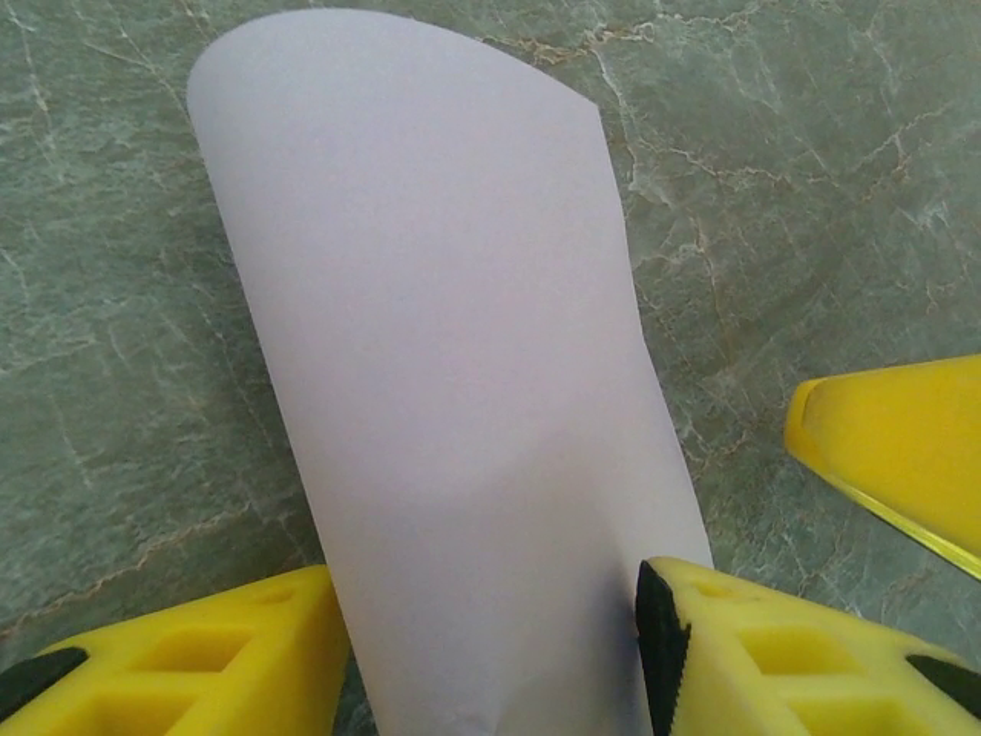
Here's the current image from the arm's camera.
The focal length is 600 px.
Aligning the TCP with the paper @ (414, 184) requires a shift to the left.
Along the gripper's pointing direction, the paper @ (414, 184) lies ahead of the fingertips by 0.013 m.
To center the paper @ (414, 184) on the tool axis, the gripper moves 0.010 m to the left and 0.059 m up.
